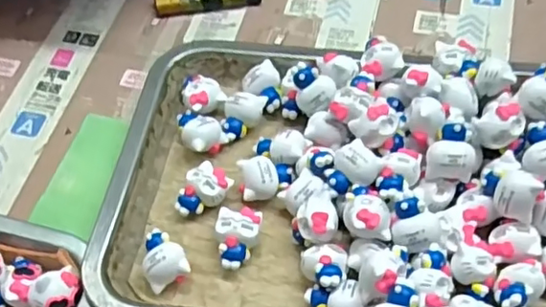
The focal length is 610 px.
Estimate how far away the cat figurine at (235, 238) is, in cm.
34.2
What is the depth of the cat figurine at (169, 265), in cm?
33.8
